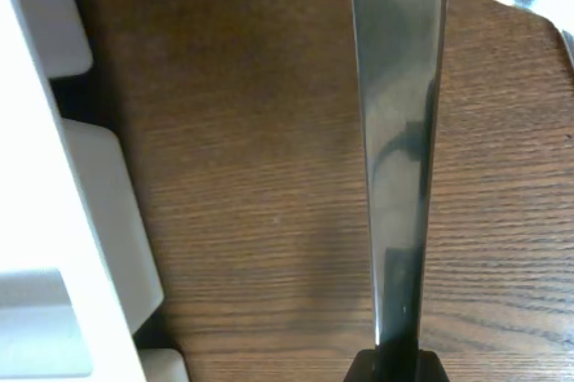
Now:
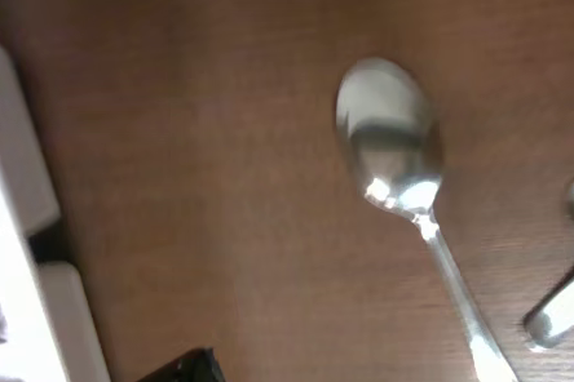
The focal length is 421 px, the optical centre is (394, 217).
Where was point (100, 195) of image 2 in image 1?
[144, 41]
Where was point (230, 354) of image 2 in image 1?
[298, 245]
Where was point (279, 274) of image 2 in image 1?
[361, 135]
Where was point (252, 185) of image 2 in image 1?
[328, 11]
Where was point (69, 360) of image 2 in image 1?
[110, 237]
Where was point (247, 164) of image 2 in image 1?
out of view
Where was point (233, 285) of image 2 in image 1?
[302, 153]
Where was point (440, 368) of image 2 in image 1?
[573, 263]
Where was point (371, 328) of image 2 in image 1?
[480, 207]
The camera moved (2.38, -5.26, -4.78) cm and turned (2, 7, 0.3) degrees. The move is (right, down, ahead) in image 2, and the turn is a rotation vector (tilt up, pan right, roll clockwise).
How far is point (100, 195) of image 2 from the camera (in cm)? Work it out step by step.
Match in image 1: (144, 41)
Lens distortion: small
Corrected for the turn = (144, 41) rotated by (-2, -7, -0.3) degrees = (72, 45)
Disparity in y = 45 − 195 = -150 px
Pixels from centre = 45 − 217 = -172 px
Depth = (focal length × move down − pixels from centre × move ahead) / disparity = (421 × (-5.26) − (-172) × (-4.78)) / (-150) = (-2214.46 − 822.16) / (-150) = -3036.62 / (-150) = 20.2 cm
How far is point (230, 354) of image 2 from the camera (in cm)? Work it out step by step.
Match in image 1: (298, 245)
Lens distortion: small
Corrected for the turn = (298, 245) rotated by (-2, -7, -0.3) degrees = (242, 262)
Disparity in y = 262 − 354 = -92 px
Pixels from centre = 262 − 217 = 45 px
Depth = (focal length × move down − pixels from centre × move ahead) / disparity = (421 × (-5.26) − 45 × (-4.78)) / (-92) = (-2214.46 − (-215.1)) / (-92) = -1999.36 / (-92) = 21.7 cm
